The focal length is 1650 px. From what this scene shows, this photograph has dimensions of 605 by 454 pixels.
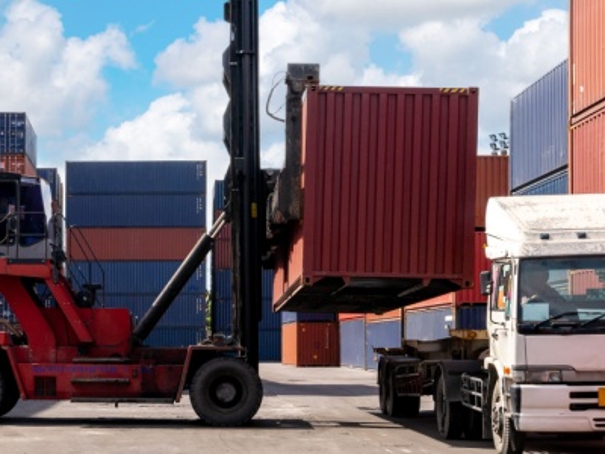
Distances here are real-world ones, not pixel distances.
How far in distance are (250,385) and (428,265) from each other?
3.08 m

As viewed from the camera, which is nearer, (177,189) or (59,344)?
(59,344)

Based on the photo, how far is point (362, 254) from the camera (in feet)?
63.4

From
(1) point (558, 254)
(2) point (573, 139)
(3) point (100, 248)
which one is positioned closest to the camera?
(1) point (558, 254)

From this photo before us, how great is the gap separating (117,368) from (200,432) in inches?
73.6

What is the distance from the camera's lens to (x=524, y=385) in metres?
14.2

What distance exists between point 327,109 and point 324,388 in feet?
64.4

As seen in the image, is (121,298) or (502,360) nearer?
(502,360)

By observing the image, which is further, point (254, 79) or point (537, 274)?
point (254, 79)

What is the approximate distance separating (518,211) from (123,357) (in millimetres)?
7494

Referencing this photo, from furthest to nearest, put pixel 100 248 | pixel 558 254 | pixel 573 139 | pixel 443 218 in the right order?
pixel 100 248 → pixel 573 139 → pixel 443 218 → pixel 558 254

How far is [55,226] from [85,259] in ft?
3.37

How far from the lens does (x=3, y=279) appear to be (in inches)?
835

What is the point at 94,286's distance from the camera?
2205 cm

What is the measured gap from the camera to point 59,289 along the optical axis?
21.4m

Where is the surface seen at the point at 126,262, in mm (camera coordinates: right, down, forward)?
(-8045, 1634, 77022)

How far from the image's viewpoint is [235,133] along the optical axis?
2168 centimetres

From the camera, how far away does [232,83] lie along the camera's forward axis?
21.6 meters

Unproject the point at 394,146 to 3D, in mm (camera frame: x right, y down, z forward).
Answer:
(1082, -960, 19541)

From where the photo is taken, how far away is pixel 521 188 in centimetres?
3660

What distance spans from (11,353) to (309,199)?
4676 mm

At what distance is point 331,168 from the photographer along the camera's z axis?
63.6 ft

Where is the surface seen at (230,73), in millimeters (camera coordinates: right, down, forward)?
(-924, -1992, 21592)
